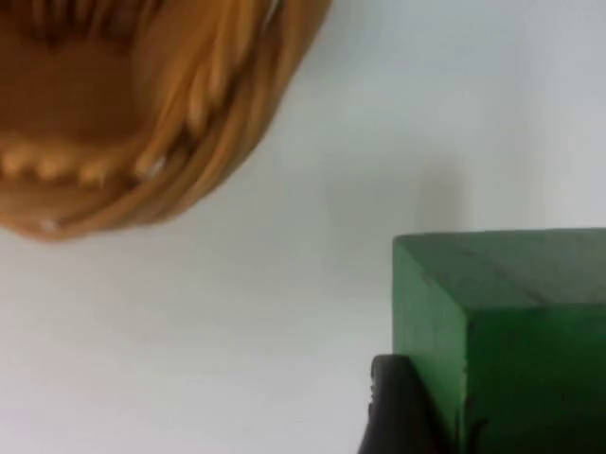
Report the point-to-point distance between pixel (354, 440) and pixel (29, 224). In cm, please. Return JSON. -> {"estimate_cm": 12.8}
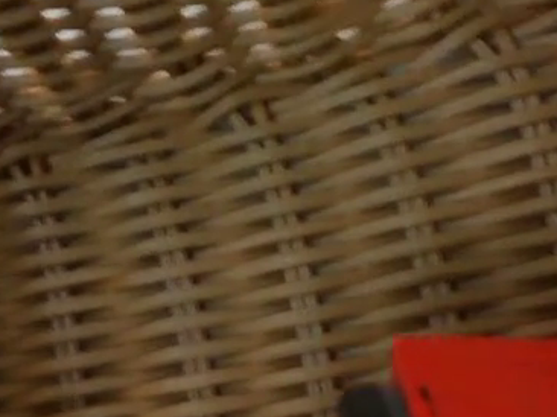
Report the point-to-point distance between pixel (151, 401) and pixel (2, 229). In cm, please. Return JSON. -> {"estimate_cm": 4.8}
